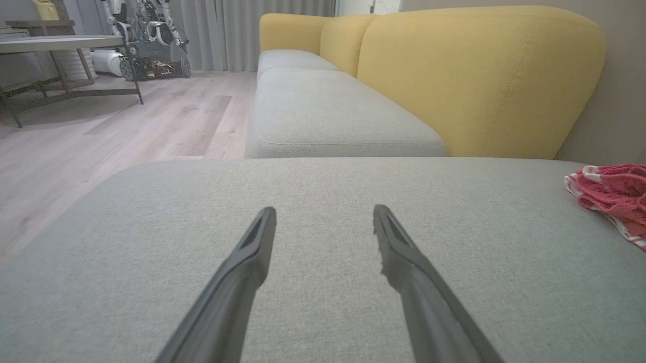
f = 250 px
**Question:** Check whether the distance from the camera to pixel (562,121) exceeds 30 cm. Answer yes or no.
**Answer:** yes

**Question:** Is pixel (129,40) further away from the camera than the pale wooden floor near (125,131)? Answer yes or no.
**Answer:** yes

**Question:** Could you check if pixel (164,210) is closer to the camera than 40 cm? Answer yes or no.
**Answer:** yes

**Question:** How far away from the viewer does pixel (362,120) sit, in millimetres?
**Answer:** About 697 mm from the camera.

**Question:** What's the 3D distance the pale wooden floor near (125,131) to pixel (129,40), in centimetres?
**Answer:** Roughly 207.6 cm.

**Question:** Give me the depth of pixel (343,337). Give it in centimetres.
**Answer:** Looks like 19.0 cm.

